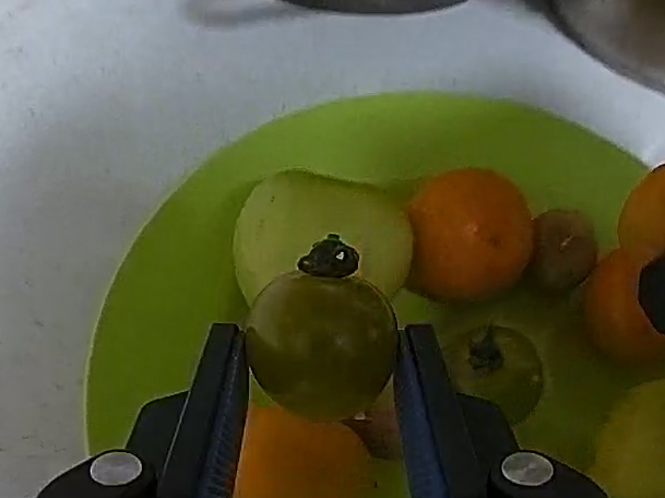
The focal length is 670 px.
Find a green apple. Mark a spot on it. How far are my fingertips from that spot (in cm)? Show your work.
Where the fingertips would meet: at (319, 348), depth ≈ 13.1 cm
Green apple: at (287, 212), depth ≈ 17.5 cm
Forward = object depth - fingertip depth = 17.5 - 13.1 = 4.4 cm
Right of the fingertips ≈ -0.8 cm
Down from the fingertips ≈ -2.4 cm
Total distance = √(forward² + right² + down²) = √(4.4² + (-0.8)² + (-2.4)²) = 5.1 cm
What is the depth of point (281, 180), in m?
0.181
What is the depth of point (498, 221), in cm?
19.1
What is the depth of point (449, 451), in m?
0.085
